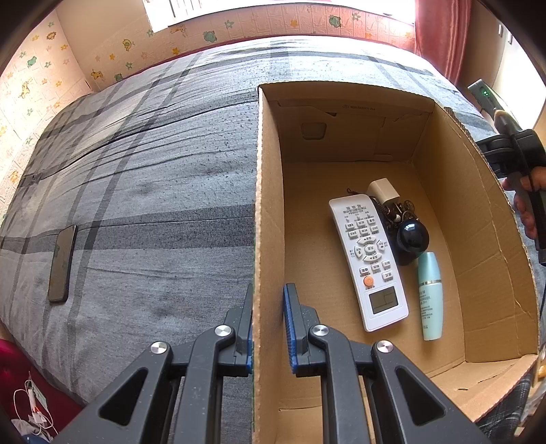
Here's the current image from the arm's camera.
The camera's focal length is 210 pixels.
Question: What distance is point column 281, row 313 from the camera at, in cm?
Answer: 11.3

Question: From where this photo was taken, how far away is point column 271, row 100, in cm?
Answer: 18.6

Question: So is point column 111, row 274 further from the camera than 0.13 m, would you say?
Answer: yes

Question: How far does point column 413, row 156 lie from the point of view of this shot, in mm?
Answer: 236

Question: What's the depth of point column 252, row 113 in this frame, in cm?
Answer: 32.7

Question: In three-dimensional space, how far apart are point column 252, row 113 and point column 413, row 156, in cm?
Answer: 27.5

